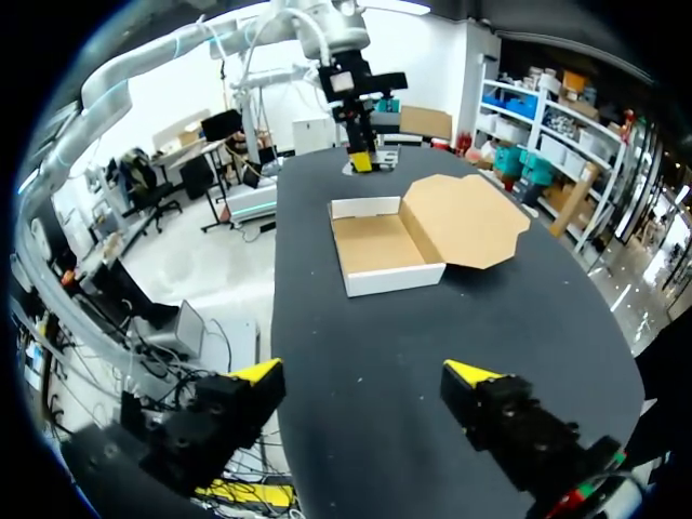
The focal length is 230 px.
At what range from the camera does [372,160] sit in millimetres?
301

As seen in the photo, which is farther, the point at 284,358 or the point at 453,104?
the point at 453,104

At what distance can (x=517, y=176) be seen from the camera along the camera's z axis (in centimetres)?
214.6

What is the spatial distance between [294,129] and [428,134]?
200.6 cm

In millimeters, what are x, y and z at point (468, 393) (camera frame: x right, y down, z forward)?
(42, 45, 73)

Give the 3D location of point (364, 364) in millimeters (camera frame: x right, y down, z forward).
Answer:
(4, 103, 255)

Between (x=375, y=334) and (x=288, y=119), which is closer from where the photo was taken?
(x=375, y=334)

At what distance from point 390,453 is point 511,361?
20.0 cm

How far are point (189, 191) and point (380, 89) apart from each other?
2.999 metres

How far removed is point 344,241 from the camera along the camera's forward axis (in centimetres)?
39.7

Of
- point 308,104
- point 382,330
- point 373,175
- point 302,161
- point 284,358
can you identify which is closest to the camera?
point 284,358

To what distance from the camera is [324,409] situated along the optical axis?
0.714 feet

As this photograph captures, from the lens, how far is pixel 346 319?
297 millimetres

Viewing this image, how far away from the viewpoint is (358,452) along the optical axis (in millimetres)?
185

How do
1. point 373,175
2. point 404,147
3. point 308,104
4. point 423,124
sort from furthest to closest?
1. point 308,104
2. point 423,124
3. point 404,147
4. point 373,175

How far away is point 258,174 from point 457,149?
9.854ft

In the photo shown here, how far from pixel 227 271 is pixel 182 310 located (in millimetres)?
620

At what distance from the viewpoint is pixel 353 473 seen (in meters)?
0.169

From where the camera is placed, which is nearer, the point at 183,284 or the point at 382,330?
the point at 382,330

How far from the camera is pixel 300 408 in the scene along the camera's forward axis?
21.7 cm

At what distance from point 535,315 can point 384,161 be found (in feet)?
1.147

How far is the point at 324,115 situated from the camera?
2.425 m

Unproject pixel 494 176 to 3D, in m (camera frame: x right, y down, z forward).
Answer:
(1.635, -1.244, 2.243)
